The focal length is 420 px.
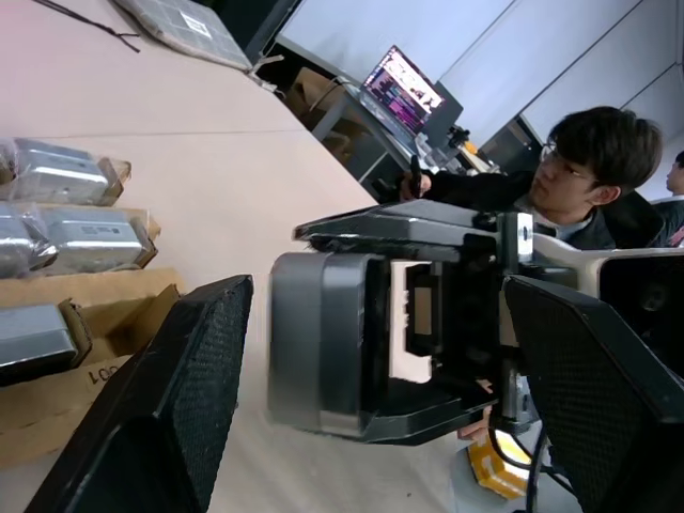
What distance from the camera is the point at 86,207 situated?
200 mm

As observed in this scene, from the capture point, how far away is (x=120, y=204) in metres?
0.287

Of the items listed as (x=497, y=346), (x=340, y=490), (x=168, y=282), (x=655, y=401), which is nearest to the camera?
(x=655, y=401)

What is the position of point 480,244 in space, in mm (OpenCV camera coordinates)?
(44, -5, 135)

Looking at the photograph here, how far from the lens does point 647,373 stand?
0.061 m

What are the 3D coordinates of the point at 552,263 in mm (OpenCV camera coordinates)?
(75, 1, 151)

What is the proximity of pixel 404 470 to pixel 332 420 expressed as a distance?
0.252 m

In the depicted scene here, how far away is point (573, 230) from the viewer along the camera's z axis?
3.281 ft

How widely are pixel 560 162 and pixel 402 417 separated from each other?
36.93 inches

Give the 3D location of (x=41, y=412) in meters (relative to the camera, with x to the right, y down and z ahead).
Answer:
(-0.102, 0.051, 0.143)

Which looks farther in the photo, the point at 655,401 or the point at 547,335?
the point at 547,335

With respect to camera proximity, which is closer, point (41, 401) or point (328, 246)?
point (328, 246)

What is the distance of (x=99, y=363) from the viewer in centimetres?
16.8

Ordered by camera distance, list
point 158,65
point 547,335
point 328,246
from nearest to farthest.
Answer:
point 547,335
point 328,246
point 158,65

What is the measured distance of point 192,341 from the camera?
0.068 m

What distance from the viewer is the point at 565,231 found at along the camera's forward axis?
100.3 centimetres

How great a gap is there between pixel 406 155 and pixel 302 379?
1.395 meters

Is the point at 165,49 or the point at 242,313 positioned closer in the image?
the point at 242,313

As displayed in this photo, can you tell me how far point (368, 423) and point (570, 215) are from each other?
39.83 inches

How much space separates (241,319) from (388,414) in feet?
0.151

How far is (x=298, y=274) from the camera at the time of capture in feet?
0.314

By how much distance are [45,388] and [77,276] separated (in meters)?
0.055

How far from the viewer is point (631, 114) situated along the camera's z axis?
0.847 m
